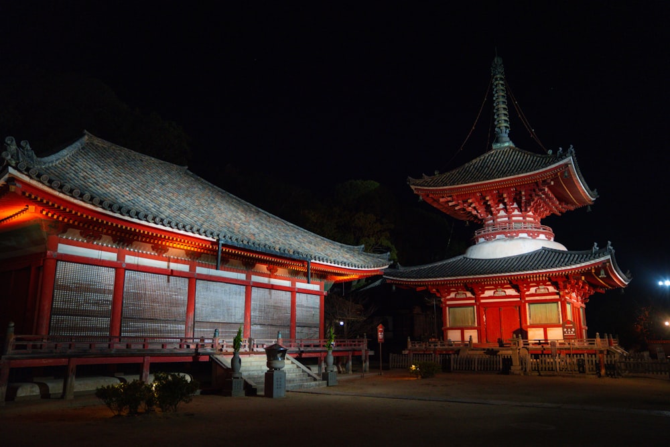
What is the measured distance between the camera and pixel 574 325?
82.6 feet

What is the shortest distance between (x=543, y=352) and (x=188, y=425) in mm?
19161

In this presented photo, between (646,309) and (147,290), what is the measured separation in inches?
1709

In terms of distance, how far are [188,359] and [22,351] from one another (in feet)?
16.8

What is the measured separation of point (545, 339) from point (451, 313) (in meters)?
5.23

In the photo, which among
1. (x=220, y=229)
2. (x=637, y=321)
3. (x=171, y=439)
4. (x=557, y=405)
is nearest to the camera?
(x=171, y=439)

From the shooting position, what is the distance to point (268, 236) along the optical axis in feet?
70.9

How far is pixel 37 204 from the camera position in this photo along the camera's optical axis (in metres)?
13.1

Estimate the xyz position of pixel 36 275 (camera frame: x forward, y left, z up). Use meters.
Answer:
(14.70, 8.90, -1.54)

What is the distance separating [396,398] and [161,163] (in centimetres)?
1620

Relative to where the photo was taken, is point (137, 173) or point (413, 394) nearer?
point (413, 394)

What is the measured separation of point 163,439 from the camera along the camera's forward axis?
328 inches

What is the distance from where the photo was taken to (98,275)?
51.2 feet

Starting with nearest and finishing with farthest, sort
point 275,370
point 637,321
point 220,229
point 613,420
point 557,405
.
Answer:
point 613,420 → point 557,405 → point 275,370 → point 220,229 → point 637,321

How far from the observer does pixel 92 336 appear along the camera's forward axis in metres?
15.1

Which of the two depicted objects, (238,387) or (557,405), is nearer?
(557,405)

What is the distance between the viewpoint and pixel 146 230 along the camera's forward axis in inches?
603

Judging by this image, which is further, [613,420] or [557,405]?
[557,405]

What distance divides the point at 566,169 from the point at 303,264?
14.7m

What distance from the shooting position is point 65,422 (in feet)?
33.0

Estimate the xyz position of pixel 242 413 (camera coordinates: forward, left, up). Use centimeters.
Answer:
(1133, 212, -437)

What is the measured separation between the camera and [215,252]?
1831 centimetres

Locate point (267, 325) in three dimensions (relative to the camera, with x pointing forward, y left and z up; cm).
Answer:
(2117, 289, -437)
